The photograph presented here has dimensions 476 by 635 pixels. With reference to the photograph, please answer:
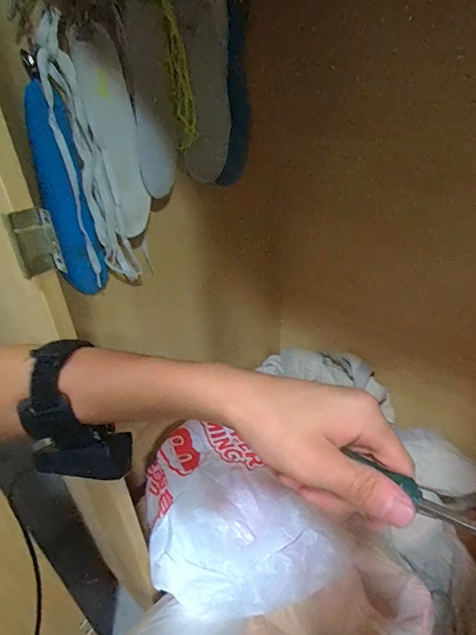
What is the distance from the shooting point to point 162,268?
81.1 cm

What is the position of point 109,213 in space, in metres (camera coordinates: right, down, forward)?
(-0.171, -0.138, 0.533)

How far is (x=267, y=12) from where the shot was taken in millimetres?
625

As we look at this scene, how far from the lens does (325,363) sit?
3.116 ft

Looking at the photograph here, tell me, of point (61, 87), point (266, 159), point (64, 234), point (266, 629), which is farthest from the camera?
point (266, 159)

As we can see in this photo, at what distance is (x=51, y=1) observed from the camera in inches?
16.88

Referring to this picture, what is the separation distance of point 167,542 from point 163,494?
6.4cm

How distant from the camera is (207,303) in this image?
93.3cm

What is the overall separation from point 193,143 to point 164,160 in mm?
84

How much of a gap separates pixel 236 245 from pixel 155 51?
40.3cm

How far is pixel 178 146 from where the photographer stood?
0.63 meters

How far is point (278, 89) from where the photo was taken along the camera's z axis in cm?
69.9

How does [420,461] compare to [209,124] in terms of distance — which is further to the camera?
[420,461]

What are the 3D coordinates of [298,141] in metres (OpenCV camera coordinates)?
(0.117, -0.342, 0.778)

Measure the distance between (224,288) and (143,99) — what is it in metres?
0.46

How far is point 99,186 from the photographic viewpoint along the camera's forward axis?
0.51 m

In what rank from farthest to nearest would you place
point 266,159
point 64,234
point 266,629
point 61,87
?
point 266,159, point 266,629, point 64,234, point 61,87

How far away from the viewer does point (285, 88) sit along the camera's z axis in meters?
0.70

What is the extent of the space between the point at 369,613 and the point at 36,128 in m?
0.71

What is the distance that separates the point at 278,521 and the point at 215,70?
68.6cm

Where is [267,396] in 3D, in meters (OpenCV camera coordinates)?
(0.018, 0.047, 0.241)

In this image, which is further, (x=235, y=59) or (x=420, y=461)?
(x=420, y=461)
